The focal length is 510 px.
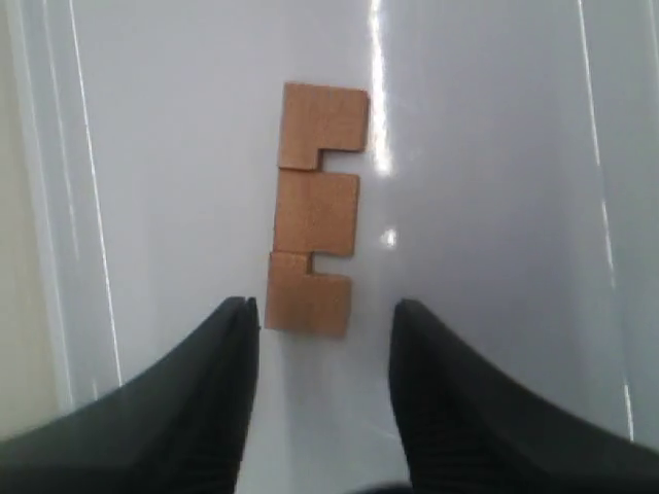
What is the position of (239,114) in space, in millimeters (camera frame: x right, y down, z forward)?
(-28, -35, 162)

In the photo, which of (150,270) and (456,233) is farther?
(150,270)

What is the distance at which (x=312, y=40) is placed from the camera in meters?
0.16

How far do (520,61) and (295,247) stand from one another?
84 mm

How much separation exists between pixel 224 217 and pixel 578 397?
11.8 cm

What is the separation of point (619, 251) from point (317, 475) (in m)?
0.11

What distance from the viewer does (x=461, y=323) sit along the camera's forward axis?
0.495ft

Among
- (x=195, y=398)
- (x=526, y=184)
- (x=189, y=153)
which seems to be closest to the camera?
(x=195, y=398)

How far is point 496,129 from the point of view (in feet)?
0.48

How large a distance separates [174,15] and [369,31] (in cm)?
6.4

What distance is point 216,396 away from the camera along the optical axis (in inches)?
3.34

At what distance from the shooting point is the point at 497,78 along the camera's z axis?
0.14 meters

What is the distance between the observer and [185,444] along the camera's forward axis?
0.07m

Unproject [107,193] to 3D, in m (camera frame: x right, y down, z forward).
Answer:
(-0.075, -0.010, 0.175)

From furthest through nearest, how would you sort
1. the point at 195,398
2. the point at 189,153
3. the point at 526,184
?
the point at 189,153, the point at 526,184, the point at 195,398

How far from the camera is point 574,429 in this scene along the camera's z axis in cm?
6.6

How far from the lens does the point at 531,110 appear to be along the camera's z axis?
144mm

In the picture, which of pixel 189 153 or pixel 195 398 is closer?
pixel 195 398

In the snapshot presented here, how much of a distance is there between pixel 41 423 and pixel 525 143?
0.19 metres

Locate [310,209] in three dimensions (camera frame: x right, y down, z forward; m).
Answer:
(-0.005, -0.004, 0.153)

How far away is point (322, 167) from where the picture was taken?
15.6 centimetres

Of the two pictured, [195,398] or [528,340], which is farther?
[528,340]

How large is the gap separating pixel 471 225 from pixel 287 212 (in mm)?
55
